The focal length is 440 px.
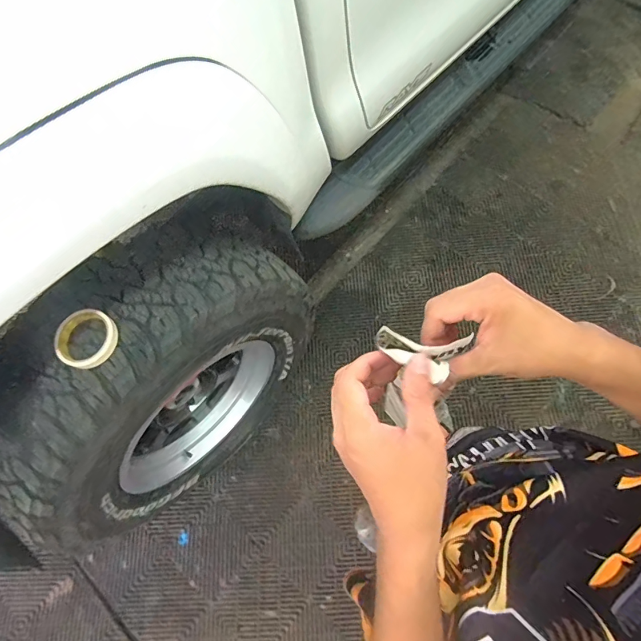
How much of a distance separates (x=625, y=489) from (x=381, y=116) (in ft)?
3.073

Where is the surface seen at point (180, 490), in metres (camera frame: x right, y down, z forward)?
(-0.380, 0.460, 1.182)

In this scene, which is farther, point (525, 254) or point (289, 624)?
point (525, 254)

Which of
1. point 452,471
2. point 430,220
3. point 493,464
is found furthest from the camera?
point 430,220

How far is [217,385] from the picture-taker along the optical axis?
45.57 inches

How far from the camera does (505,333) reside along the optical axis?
1.095 ft

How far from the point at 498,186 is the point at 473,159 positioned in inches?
8.54

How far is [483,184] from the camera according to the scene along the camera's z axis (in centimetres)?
169.2

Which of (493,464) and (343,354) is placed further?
(343,354)

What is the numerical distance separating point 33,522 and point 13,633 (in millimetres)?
806

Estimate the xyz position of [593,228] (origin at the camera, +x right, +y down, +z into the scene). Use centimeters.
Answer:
(95.4, -32.0, 152.4)

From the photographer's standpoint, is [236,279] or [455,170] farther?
[455,170]

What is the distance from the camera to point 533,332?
331mm

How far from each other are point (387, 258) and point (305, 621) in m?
1.173

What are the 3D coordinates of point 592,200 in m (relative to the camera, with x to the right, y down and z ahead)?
(0.954, -0.421, 1.530)

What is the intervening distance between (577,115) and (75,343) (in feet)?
6.221

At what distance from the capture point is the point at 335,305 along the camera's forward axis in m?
1.552

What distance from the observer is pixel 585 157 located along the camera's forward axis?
5.490 feet

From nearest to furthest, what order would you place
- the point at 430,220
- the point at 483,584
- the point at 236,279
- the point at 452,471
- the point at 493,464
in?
the point at 483,584 → the point at 493,464 → the point at 452,471 → the point at 236,279 → the point at 430,220

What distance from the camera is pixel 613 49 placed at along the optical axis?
170.2 cm

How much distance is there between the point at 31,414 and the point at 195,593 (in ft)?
2.722

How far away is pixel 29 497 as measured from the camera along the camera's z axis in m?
0.721

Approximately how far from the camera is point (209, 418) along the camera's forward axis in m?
1.179
